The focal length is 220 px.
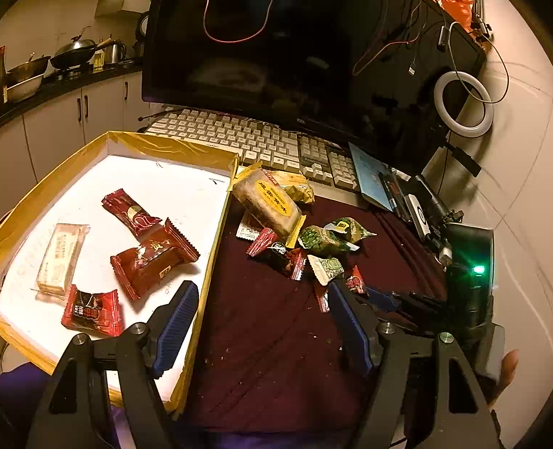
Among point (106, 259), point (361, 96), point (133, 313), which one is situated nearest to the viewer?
point (133, 313)

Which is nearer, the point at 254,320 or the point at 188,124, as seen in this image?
the point at 254,320

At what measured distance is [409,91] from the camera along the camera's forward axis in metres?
0.348

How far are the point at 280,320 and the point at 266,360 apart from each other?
0.133 ft

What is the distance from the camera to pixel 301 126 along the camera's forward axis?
0.447 m

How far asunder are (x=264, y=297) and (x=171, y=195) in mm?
173

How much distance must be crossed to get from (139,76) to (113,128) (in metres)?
0.434

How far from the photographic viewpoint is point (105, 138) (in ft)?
0.836

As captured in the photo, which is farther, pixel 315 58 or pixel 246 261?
pixel 315 58

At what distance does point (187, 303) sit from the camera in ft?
0.312

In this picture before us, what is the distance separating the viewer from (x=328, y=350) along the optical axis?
0.174m

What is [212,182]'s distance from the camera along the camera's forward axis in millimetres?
305

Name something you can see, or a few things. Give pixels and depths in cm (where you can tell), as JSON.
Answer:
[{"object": "white keyboard", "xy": [237, 132], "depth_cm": 38.5}, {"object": "blue booklet", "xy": [371, 179], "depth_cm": 41.7}, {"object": "dark monitor", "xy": [291, 59], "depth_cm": 33.7}, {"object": "large red pack", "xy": [155, 259], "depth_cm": 15.6}, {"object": "ring light", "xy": [463, 103]}, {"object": "yellow-rimmed box", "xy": [215, 241], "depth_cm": 17.4}]

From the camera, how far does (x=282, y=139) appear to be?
41.1cm

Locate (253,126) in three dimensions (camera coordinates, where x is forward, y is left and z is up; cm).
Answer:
(41.0, 4.5, 19.4)

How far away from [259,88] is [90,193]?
1.170 feet

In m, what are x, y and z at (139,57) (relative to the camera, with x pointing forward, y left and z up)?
(1.126, 1.063, 1.345)

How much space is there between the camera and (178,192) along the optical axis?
26.7 centimetres
